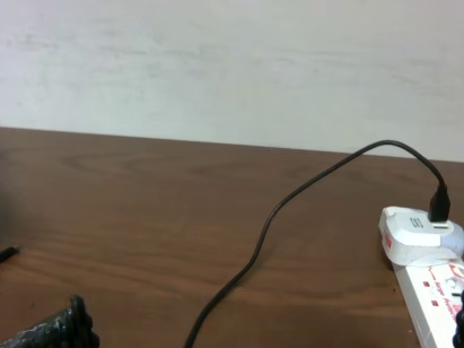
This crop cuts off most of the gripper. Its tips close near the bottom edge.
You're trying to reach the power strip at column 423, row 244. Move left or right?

The answer is right.

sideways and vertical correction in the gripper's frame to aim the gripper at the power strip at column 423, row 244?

Shift 0.136 metres right and 0.098 metres down.

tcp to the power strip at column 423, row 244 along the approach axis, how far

Roughly 0.208 metres.

